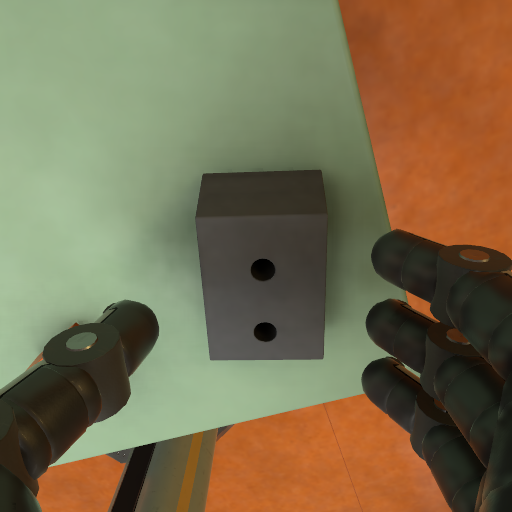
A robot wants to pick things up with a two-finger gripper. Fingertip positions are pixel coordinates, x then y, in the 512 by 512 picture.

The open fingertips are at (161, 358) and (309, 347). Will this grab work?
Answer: No

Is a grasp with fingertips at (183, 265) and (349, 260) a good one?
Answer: Yes

